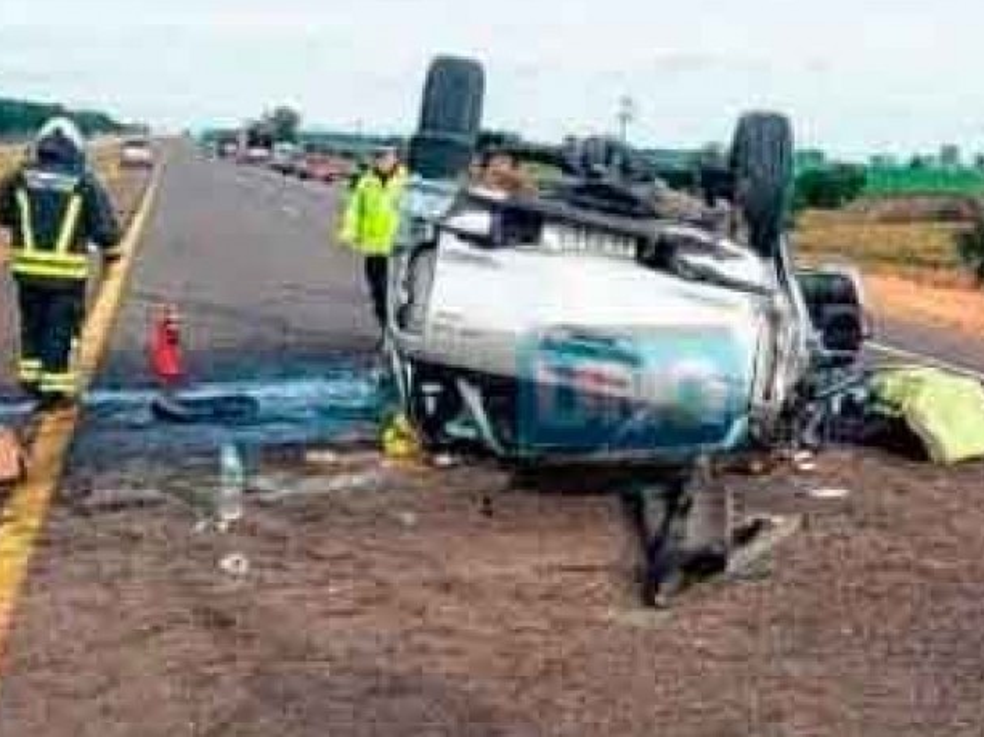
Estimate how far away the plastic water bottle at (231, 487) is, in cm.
842.2
